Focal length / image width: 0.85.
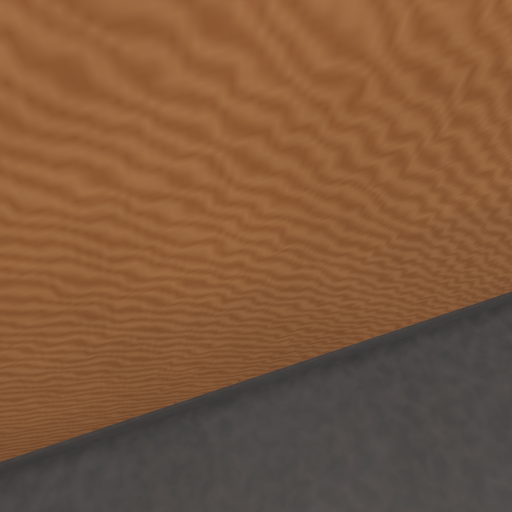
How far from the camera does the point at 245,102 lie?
0.401 meters

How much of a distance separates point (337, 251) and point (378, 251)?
10.0 centimetres

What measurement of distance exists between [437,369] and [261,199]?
3.511 ft

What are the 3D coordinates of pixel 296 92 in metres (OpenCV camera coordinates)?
(0.038, -0.154, 0.411)

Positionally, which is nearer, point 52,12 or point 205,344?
point 52,12

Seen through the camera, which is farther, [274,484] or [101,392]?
[274,484]

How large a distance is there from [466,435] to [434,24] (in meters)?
1.208

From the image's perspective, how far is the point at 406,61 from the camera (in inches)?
16.63

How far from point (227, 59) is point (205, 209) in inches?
7.65

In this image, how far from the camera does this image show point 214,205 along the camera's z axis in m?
0.516

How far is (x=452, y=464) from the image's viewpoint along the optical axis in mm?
1216

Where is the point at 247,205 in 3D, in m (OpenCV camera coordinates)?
(-0.010, -0.062, 0.537)

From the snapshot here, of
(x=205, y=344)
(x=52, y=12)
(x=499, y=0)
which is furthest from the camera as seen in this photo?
(x=205, y=344)

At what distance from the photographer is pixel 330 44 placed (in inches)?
14.87

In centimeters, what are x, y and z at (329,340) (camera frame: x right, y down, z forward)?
(19.8, 22.8, 117.6)

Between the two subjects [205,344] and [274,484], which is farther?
[274,484]

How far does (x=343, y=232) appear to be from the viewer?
67.8 centimetres

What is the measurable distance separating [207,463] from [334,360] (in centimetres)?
47.5

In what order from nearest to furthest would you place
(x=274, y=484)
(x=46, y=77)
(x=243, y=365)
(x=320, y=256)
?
(x=46, y=77) < (x=320, y=256) < (x=243, y=365) < (x=274, y=484)

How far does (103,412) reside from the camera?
1.064m

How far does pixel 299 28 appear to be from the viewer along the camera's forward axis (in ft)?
1.164

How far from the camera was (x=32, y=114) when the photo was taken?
34.3 centimetres

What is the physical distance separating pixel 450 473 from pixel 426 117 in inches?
42.82
